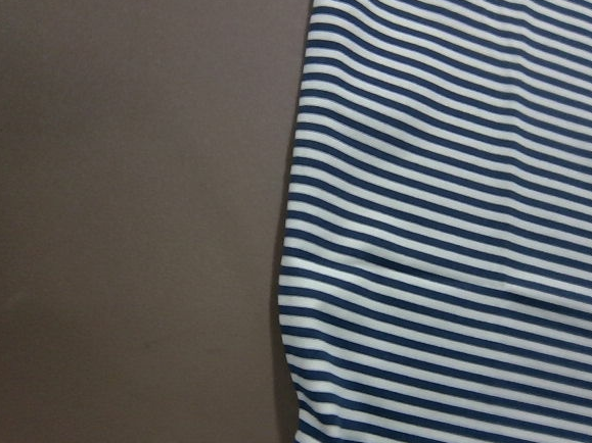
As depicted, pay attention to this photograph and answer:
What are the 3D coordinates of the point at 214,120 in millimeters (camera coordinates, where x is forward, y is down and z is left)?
(170, -36, 29)

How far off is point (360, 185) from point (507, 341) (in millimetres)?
81

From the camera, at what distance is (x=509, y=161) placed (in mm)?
194

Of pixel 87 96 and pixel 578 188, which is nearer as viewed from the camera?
pixel 87 96

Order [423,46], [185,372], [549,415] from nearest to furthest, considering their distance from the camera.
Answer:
[185,372] → [549,415] → [423,46]

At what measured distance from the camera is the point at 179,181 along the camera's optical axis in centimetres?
16.5

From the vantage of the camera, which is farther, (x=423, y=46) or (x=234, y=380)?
(x=423, y=46)

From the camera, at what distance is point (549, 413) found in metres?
0.177

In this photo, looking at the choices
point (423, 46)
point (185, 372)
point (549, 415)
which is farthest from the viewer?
point (423, 46)

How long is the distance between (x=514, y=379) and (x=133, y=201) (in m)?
0.152

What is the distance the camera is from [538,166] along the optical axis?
0.196 m

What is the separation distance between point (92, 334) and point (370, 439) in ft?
0.326

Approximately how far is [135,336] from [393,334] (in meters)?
0.089

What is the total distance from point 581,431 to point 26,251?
0.209m

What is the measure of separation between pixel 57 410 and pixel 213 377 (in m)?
0.049

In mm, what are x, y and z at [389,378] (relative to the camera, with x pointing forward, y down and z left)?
(166, 55, -33)

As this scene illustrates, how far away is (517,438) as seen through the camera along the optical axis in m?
0.173

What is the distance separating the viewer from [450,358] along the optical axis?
0.566 feet

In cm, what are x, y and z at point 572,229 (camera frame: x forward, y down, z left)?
(19.4, 0.3, -11.2)

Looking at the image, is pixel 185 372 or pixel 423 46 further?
pixel 423 46

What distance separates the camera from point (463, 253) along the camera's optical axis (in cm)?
18.2

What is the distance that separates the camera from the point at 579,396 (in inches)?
7.12

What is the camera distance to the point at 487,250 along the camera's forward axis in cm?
18.4
